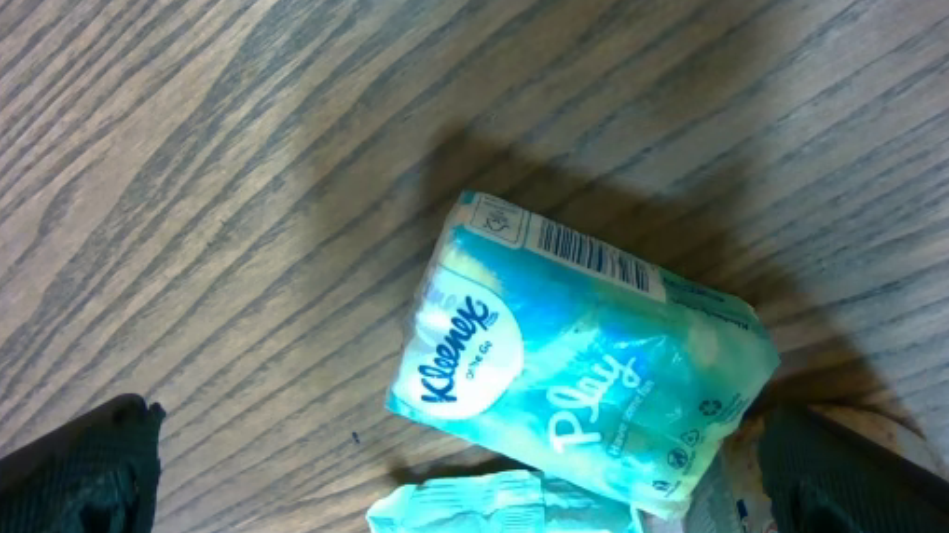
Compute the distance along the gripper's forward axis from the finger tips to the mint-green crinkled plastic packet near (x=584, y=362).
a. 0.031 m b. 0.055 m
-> a
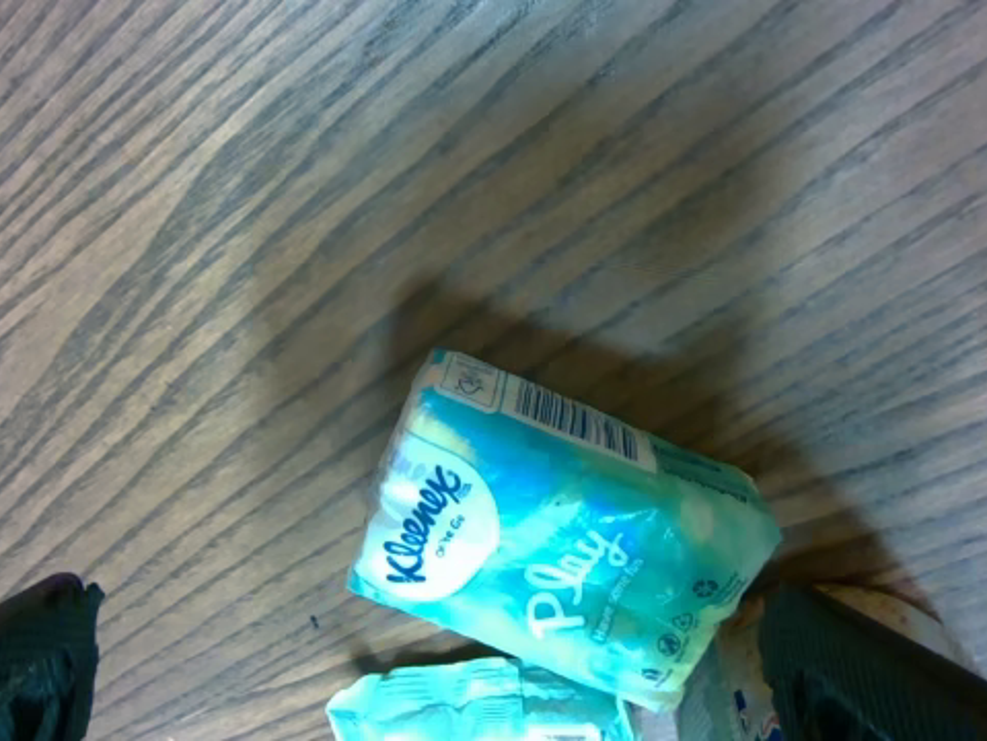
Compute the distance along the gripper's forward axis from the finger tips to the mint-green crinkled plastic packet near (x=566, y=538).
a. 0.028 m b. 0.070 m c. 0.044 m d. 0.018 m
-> a
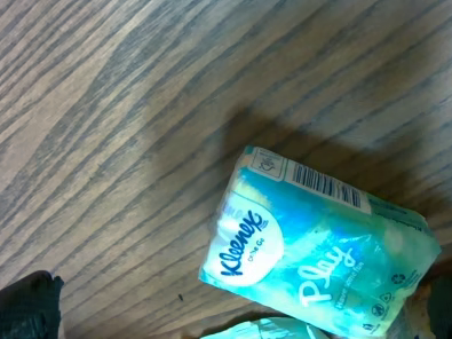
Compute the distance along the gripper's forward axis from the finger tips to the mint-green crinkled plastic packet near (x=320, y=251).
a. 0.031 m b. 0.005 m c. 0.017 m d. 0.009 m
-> a
